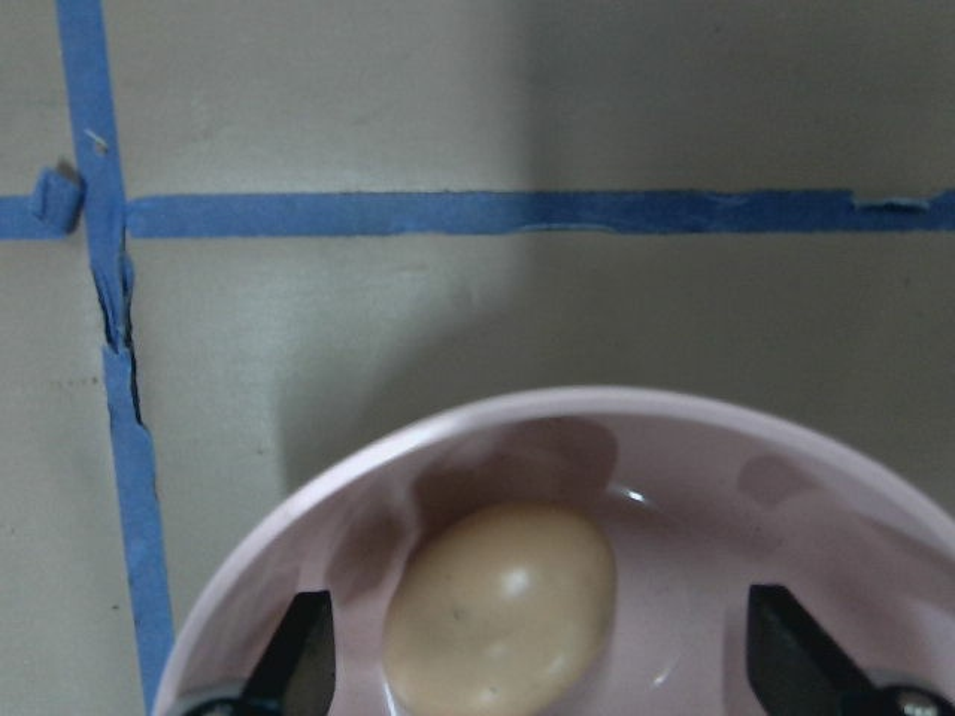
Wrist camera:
By how much, and which way, is the egg off to the side of the gripper?
Answer: 0.9 centimetres left
How far am I from the pink bowl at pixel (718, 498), measured at the fingertips?
Answer: approximately 5.2 centimetres
How far does the camera sit from the egg?
Answer: approximately 15.2 centimetres
